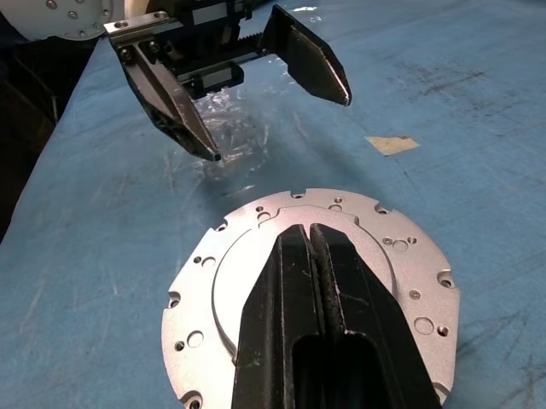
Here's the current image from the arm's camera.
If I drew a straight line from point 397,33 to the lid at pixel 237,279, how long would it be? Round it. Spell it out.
thirty-nine centimetres
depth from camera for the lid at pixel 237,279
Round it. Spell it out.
eleven centimetres
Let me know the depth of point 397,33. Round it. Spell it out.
thirty-nine centimetres
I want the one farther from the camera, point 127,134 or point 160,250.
point 127,134
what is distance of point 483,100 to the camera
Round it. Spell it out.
twenty-four centimetres
